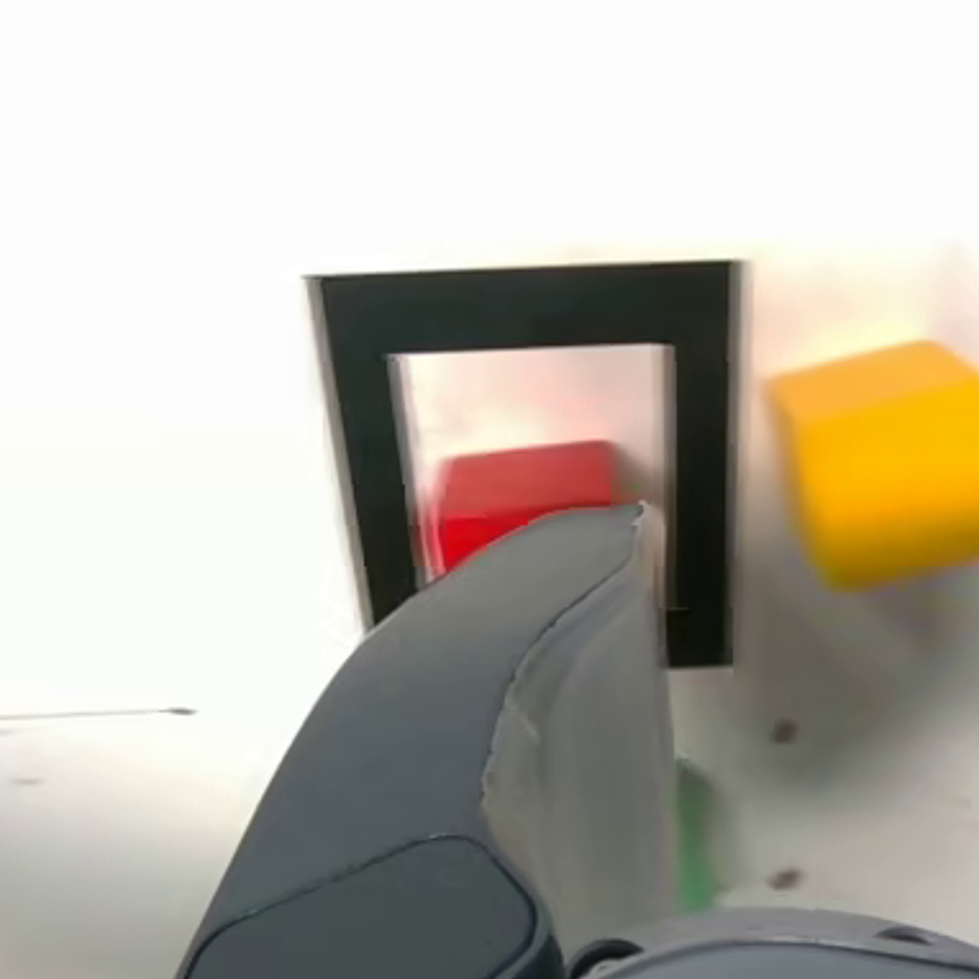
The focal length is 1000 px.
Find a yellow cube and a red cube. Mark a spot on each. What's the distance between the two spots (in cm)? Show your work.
Yellow cube: pixel (882, 460), depth ≈ 20.8 cm
Red cube: pixel (511, 501), depth ≈ 21.5 cm
Offset across the image ≈ 7.8 cm
Depth offset = 21.5 - 20.8 = 0.7 cm
Straight-line distance = √(offset across the image² + depth offset²) = √(7.8² + 0.7²) = 7.8 cm
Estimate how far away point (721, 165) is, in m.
0.215
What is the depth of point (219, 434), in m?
0.234
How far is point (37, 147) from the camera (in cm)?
20.4
